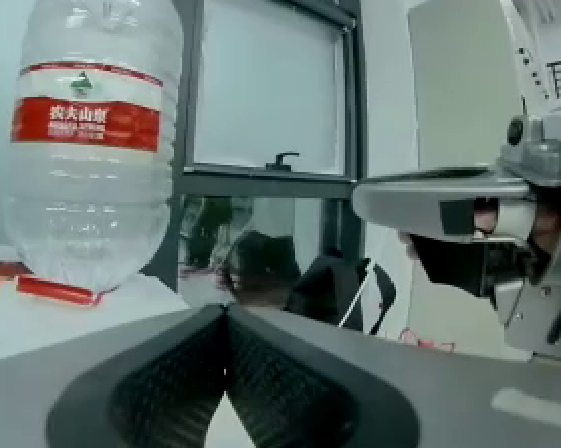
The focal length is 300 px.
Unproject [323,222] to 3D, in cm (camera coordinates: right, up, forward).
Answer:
(20.8, 0.3, 148.8)

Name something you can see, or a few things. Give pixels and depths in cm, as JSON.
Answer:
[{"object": "bottle", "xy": [93, 138], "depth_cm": 28.2}]

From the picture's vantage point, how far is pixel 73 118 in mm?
267

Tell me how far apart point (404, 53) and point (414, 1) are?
13.27 inches

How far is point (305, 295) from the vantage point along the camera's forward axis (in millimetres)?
1101

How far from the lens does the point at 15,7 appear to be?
0.517 m

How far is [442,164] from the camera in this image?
3.761 feet

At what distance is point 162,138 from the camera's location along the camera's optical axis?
36.3 cm

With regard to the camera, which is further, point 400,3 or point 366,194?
point 400,3

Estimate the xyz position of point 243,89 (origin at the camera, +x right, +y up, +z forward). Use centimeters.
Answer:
(-12.7, 49.1, 103.7)

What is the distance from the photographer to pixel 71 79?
25.9 cm

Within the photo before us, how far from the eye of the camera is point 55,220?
0.286m

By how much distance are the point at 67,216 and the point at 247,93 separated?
906mm

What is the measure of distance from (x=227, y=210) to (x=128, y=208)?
78.9cm

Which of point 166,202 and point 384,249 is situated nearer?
point 166,202

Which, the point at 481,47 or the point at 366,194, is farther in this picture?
the point at 481,47

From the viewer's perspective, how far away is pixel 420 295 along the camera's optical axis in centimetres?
126.7

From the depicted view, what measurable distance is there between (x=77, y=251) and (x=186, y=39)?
830 millimetres
